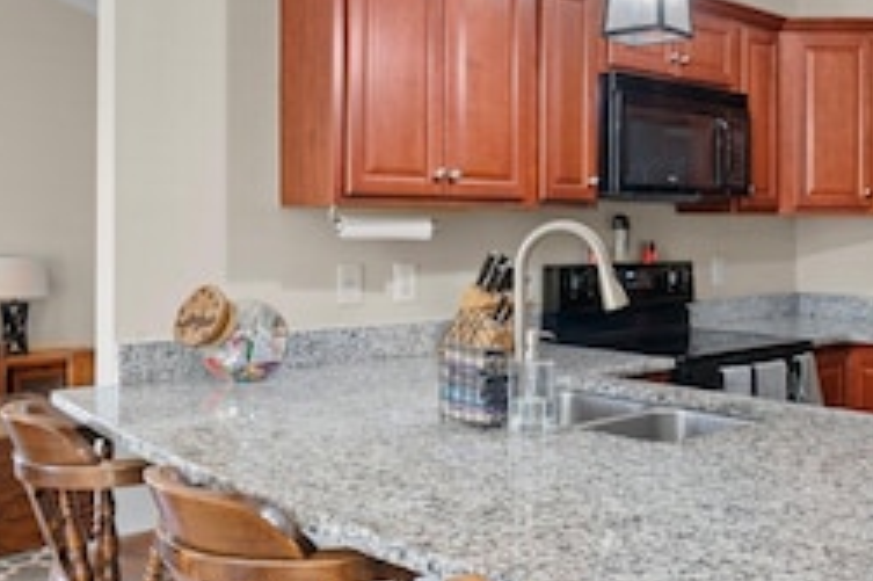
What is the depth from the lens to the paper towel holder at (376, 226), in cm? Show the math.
Opposite edges: (331, 225), (435, 231)
True span parallel to the image plane ≈ 32.1 cm
Apparent span = sqrt((435 - 331)^2 + (231 - 225)^2) = 104 px
Focal length ≈ 1020 px
Distance = focal length * true span / apparent span = 1020 * 32.1 / 104 = 314.8 cm
